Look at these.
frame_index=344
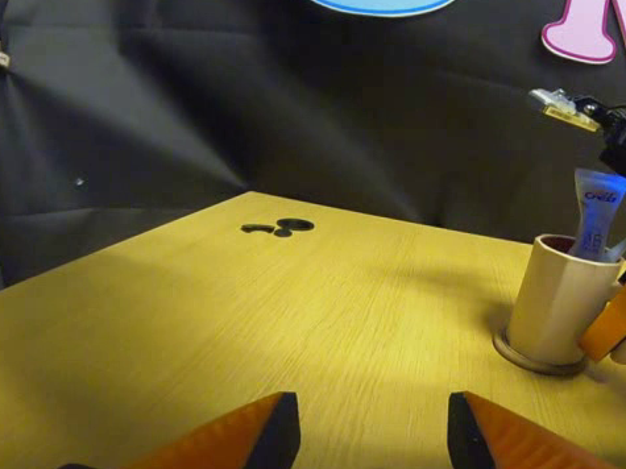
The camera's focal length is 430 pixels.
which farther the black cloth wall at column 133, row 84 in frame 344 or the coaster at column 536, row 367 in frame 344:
The black cloth wall.
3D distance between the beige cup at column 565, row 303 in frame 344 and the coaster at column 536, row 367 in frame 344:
0.07 m.
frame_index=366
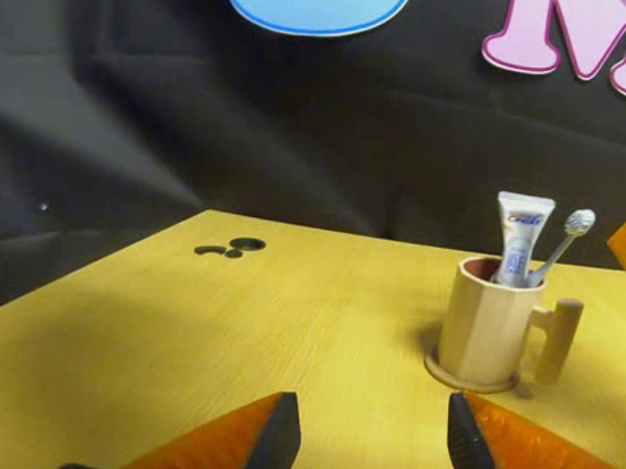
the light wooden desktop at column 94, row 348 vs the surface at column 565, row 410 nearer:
The surface at column 565, row 410.
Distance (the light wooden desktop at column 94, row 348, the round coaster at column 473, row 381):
0.34 m.
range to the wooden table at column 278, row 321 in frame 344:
0.35 m.
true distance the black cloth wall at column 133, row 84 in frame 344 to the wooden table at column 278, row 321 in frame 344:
0.54 m.
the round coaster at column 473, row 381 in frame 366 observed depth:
0.33 m.
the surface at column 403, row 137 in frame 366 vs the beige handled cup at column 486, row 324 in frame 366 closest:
The beige handled cup at column 486, row 324 in frame 366.
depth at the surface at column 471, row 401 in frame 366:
0.13 m.
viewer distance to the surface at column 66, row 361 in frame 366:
0.31 m.
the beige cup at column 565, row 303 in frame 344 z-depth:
0.28 m.
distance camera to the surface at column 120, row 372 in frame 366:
0.31 m.
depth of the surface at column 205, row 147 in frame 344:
0.70 m.
